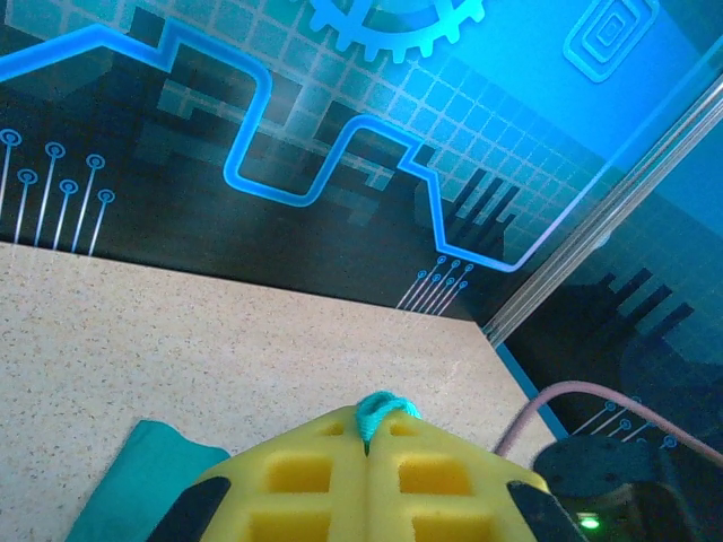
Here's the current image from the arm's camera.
The surface at (591, 120) is more remote from the camera than the surface at (146, 236) by 13 cm.
Measured point to point, the surface at (170, 107) and the surface at (243, 309) are 27 cm apart.
distance from the surface at (591, 120) to the surface at (17, 238) is roughly 79 cm
Of the surface at (713, 331) and the surface at (17, 238), the camera is farther from the surface at (713, 331).
The camera is separated from the surface at (243, 309) by 60 cm.
Between the surface at (146, 236) and the surface at (684, 290), the distance is 81 cm.
Of the two, the surface at (170, 107) and the surface at (684, 290), the farther is the surface at (684, 290).
